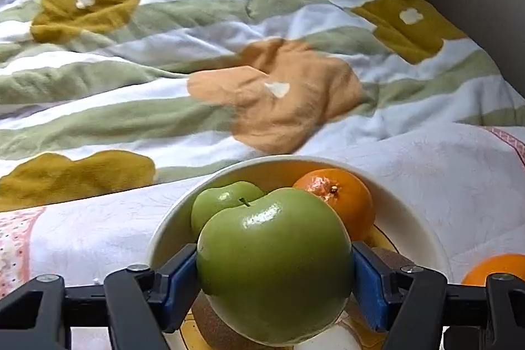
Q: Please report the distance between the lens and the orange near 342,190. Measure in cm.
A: Depth: 26.8 cm.
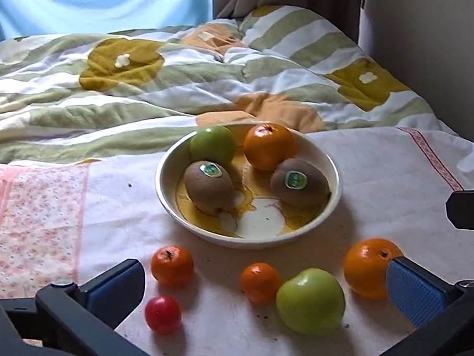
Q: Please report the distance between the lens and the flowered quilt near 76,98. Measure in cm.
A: Depth: 93.4 cm.
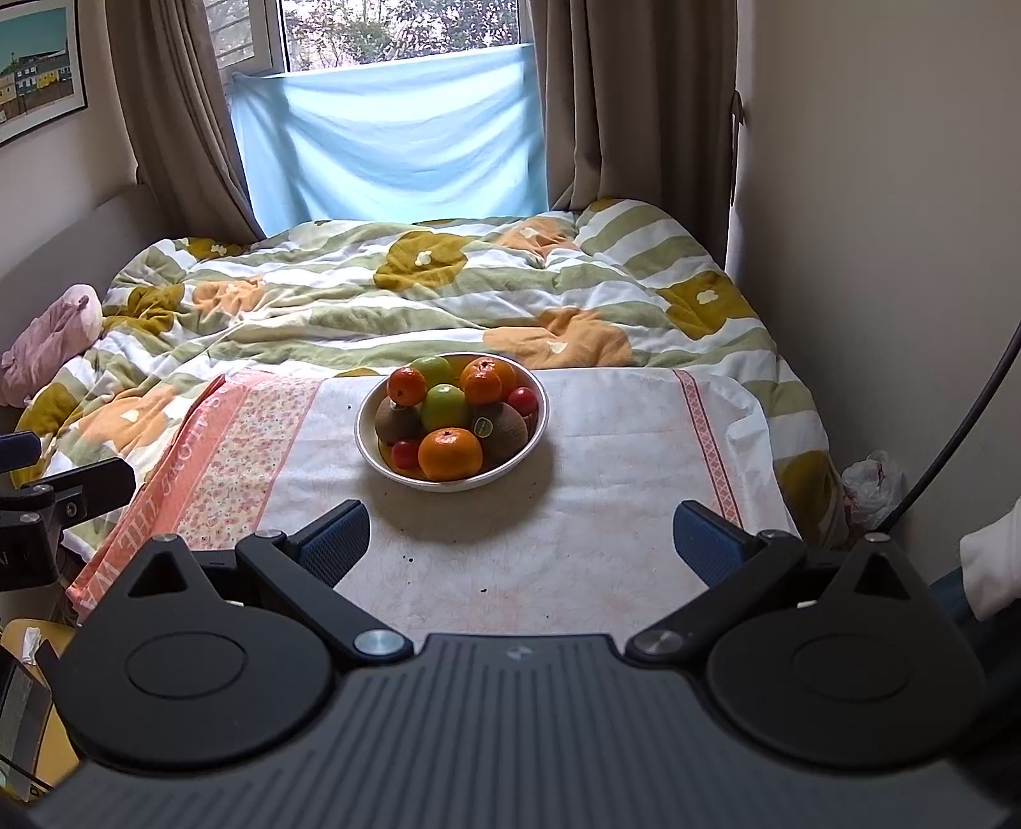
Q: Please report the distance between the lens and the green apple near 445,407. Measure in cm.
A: Depth: 46.8 cm.
